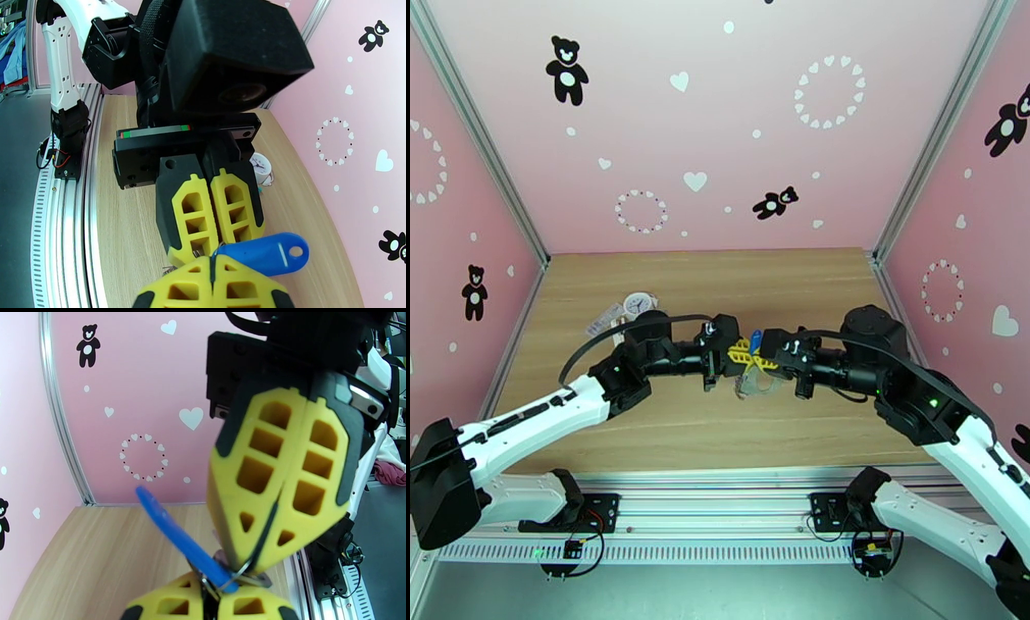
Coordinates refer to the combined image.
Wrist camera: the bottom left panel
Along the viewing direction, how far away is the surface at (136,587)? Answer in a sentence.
In this image, the depth of the surface at (136,587) is roughly 0.410 meters.

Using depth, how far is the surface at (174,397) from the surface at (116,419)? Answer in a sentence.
The actual distance between the surface at (174,397) and the surface at (116,419) is close to 0.204 meters.

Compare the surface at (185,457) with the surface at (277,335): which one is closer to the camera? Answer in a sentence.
Out of the surface at (185,457) and the surface at (277,335), closest to the camera is the surface at (277,335).

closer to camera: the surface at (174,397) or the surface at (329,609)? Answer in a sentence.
Checking the surface at (174,397) against the surface at (329,609), the one with less depth is the surface at (329,609).

